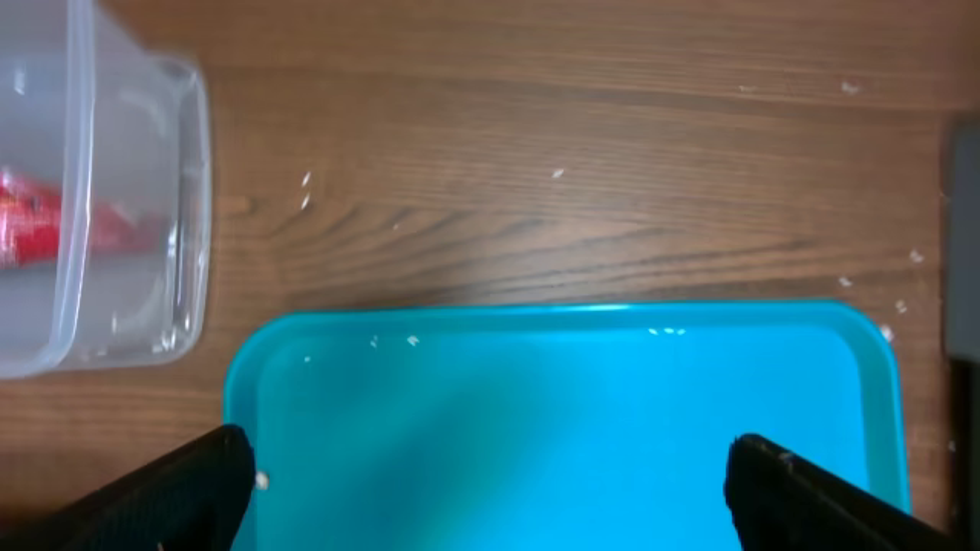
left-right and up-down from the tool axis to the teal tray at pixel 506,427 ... 9mm right; 147mm down
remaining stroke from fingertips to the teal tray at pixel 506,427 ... 164mm
